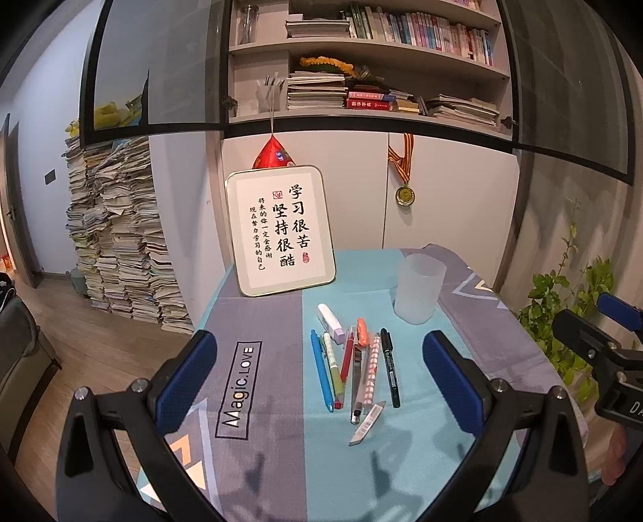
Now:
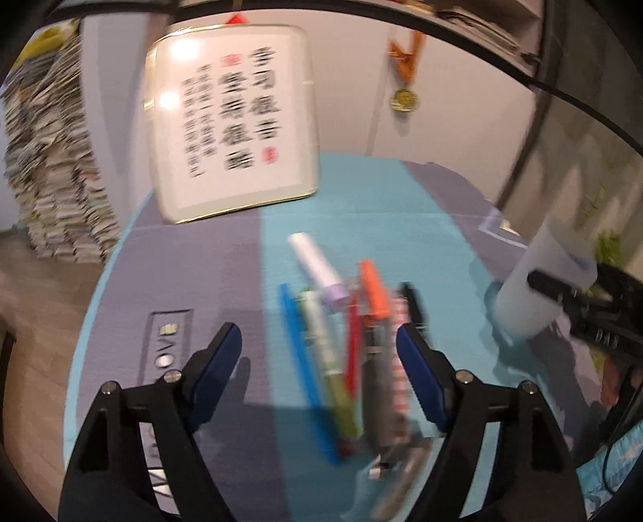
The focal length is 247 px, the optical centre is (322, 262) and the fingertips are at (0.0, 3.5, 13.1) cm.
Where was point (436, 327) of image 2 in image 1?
[399, 351]
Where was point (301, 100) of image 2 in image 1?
[321, 221]
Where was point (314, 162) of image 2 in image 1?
[332, 260]
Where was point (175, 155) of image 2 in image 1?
[248, 256]
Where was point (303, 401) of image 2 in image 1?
[319, 383]
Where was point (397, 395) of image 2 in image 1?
[369, 380]
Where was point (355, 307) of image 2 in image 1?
[350, 341]
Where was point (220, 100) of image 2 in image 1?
[273, 223]
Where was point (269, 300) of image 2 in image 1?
[304, 337]
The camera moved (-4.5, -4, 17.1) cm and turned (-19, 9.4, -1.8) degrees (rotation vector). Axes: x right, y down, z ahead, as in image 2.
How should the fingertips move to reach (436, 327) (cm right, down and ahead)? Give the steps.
Same point in image 1: (399, 351)
Lens distortion: significant, but it mostly cancels in the depth
With the camera's turn undone = (399, 351) rotated by (19, -9.4, 1.8) degrees = (352, 265)
Parallax in x = 352 - 436 = -84 px
Pixels from centre = 352 - 322 = 30 px
Depth = (focal length * move right - pixels from centre * move ahead) / parallax = (247 * (-4.5) - 30 * 17.1) / (-84) = (-1111.5 - 513) / (-84) = -1624.5 / (-84) = 19.3 cm
Right of the camera ~ 9.9 cm
Down from the camera ~ 5.7 cm
From the fingertips = (right, down, depth) - fingertips = (9.9, 5.7, 19.3) - (0.0, 3.5, 13.1) = (9.9, 2.2, 6.2) cm
Between the fingers? no
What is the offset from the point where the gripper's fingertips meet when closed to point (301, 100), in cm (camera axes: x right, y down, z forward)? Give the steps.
Same point in image 1: (321, 221)
Lens distortion: too large to triangulate
Depth by eye ~ 24.7 cm
Right of the camera ~ -2.6 cm
Down from the camera ~ -19.3 cm
From the fingertips = (right, down, depth) - fingertips = (-2.6, -19.3, 24.7) - (0.0, 3.5, 13.1) = (-2.6, -22.8, 11.6) cm
Between the fingers? no
